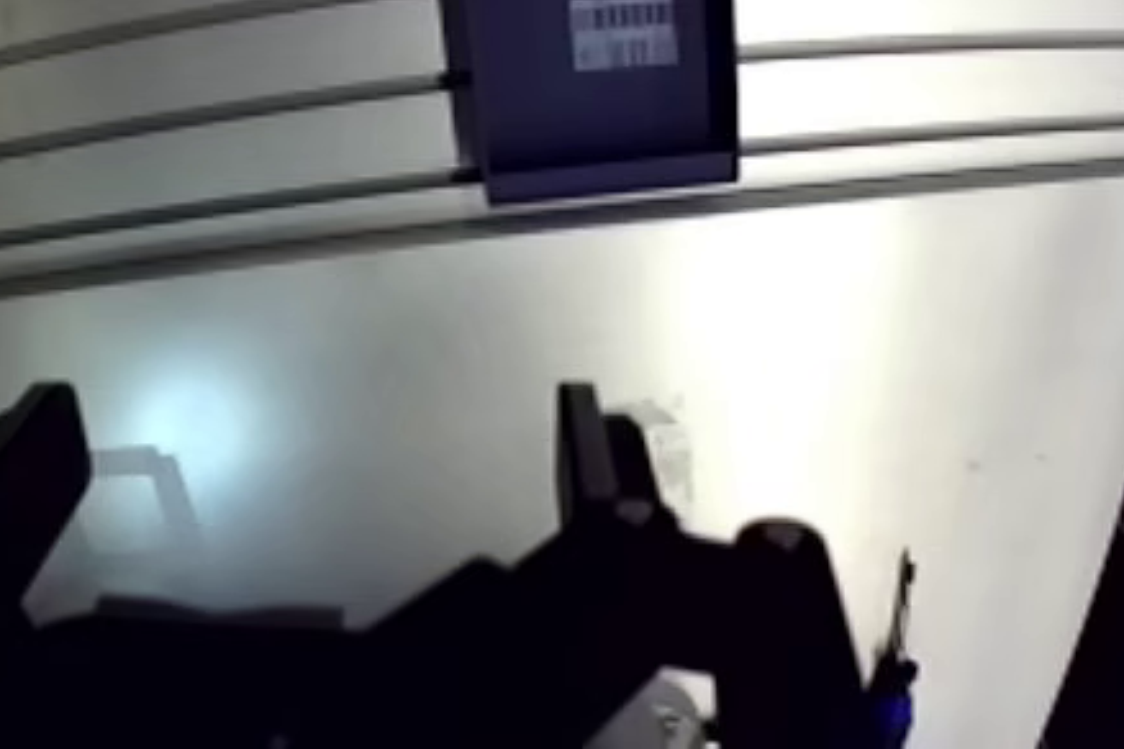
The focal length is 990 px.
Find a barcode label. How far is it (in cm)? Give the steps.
Position in the image: (622, 24)
Endpoints: (573, 35), (673, 28)
Apparent span = sqrt((673 - 573)**2 + (35 - 28)**2) = 100 px
True span ~ 4.9 cm
Depth = focal length * true span / apparent span = 990 * 4.9 / 100 = 48.5 cm
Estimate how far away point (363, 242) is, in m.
0.51
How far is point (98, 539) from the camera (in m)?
0.57
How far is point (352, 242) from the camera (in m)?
0.51
